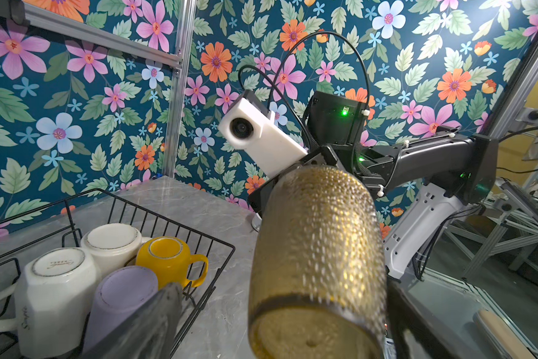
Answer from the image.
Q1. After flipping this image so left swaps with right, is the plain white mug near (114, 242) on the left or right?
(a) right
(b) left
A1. (a) right

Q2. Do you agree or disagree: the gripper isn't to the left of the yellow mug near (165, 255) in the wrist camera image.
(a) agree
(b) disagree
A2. (a) agree

